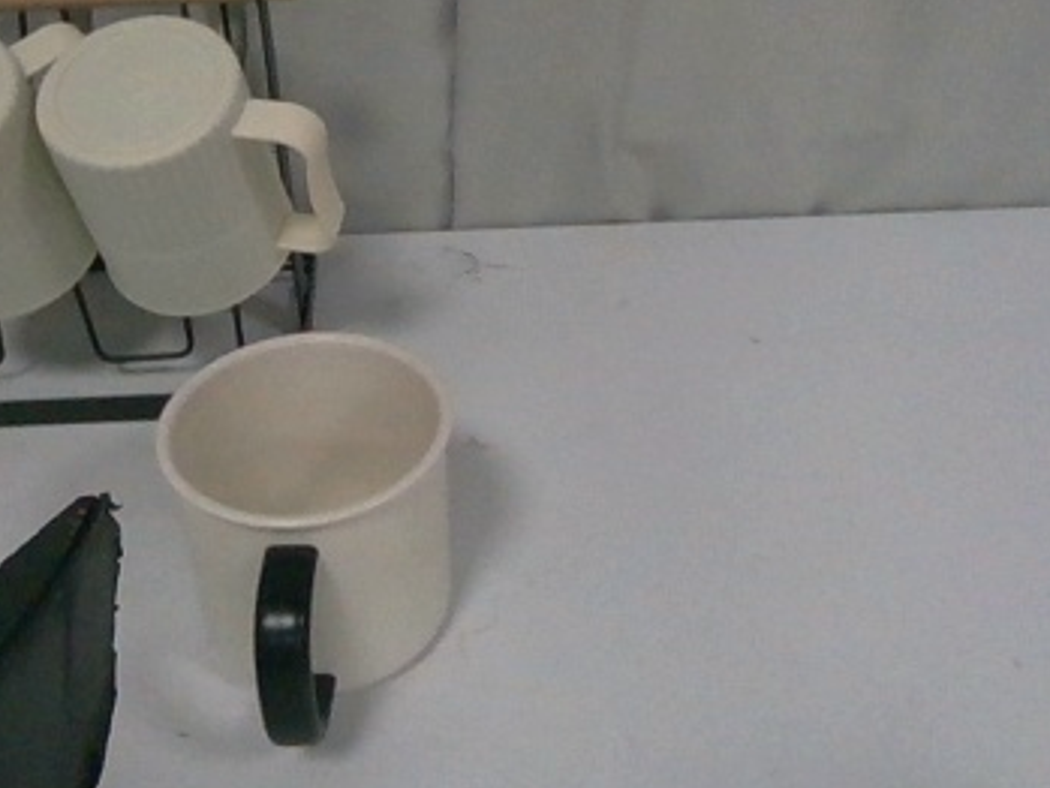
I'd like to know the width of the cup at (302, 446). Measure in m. about 0.083 m
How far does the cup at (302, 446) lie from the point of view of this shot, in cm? about 44.7 cm
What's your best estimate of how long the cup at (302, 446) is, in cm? about 11.9 cm
